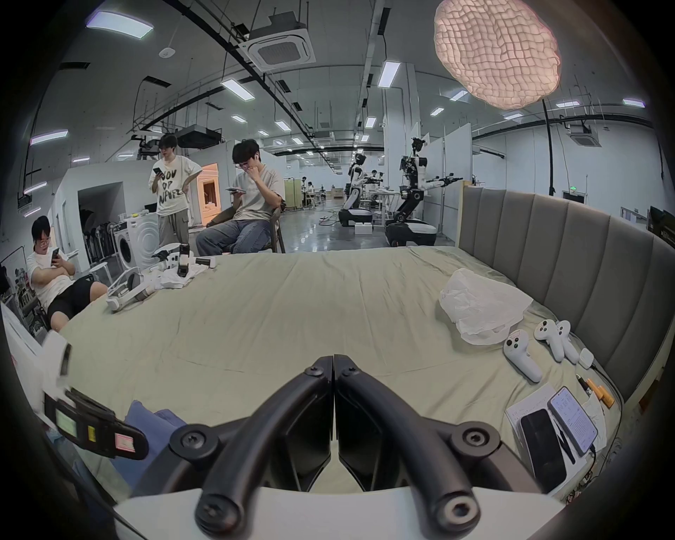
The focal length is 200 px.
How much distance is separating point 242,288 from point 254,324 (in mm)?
235

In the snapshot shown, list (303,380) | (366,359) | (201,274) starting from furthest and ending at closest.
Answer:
(201,274) > (366,359) > (303,380)

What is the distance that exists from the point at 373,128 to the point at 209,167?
6193mm

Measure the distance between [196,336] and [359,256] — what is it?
2.400 feet

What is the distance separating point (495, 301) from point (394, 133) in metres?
6.10

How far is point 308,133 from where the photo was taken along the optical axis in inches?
261.02

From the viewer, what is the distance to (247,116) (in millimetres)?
5427

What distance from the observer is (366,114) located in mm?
5529

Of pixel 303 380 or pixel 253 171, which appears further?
pixel 253 171

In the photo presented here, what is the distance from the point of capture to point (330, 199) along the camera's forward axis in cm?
687.6

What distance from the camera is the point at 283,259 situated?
0.94 m

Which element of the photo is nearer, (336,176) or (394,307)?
(394,307)

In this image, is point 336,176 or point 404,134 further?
point 336,176

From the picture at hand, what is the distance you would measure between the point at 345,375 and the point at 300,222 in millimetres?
5095

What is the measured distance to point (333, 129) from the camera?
6511mm

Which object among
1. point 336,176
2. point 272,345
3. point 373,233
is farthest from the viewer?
point 336,176

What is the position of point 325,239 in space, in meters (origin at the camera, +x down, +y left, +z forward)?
(-0.512, 0.205, 3.297)

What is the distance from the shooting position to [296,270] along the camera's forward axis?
0.79 metres

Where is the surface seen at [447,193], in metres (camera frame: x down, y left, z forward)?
(-1.275, -1.810, 2.816)

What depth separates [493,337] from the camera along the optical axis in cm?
34.6

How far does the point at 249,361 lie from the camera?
355mm

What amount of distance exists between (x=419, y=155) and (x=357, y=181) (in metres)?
1.72

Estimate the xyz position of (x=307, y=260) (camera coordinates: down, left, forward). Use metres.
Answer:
(-0.047, 0.141, 0.910)
